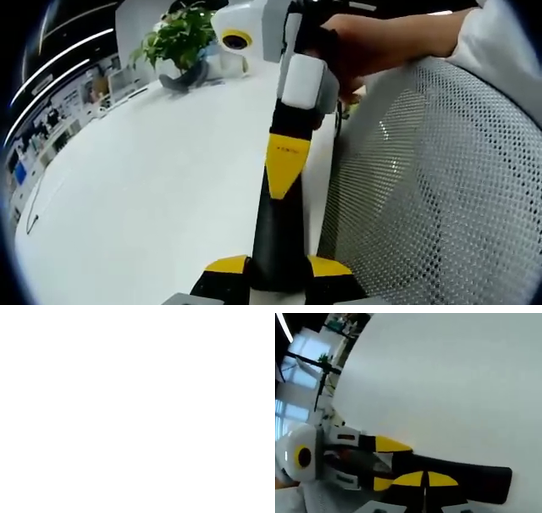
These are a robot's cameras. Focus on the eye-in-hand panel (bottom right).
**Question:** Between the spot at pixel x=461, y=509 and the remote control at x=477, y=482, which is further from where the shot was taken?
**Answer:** the remote control at x=477, y=482

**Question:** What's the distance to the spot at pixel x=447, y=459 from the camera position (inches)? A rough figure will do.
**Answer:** 5 in

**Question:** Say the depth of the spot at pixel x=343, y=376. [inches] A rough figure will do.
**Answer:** 24 in

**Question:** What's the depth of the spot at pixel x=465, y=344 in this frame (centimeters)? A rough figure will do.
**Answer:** 15 cm

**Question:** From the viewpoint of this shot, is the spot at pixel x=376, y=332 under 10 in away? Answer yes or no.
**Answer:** no

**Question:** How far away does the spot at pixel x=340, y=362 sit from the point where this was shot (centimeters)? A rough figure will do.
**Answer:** 179 cm

